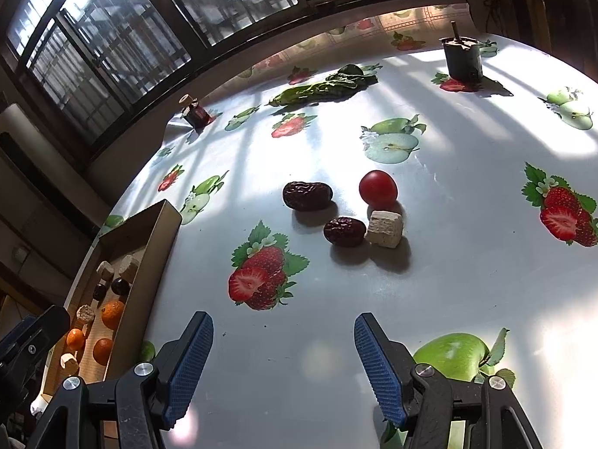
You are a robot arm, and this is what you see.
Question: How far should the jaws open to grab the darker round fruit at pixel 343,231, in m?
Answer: about 0.021 m

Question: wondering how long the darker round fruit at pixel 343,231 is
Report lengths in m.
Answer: about 0.031 m

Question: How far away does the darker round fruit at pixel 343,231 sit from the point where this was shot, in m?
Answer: about 0.188 m

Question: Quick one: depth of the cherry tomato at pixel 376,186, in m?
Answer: about 0.191 m

